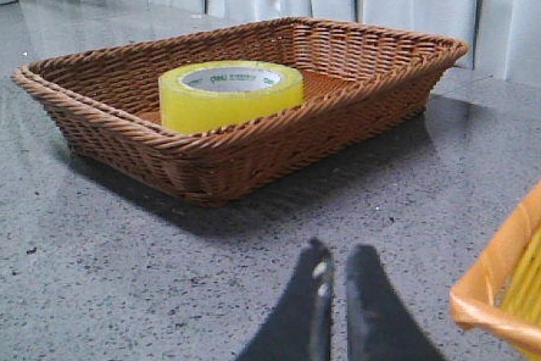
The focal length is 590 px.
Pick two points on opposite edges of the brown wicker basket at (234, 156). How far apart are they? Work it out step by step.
Physical size ≈ 31.1 cm
Opposite edges: (69, 142), (438, 79)
Size in pixels = √((438 - 69)² + (142 - 79)²) = 374 px
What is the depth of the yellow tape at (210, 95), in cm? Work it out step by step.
Physical size ≈ 10.6 cm
Opposite edges: (159, 104), (301, 80)
Size in pixels = √((301 - 159)² + (104 - 80)²) = 144 px
Depth = focal length · physical size / size in pixels = 590 · 10.6 / 144 = 43.4 cm
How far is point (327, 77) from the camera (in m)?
0.65
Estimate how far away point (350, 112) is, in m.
0.46
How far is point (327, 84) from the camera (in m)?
0.61
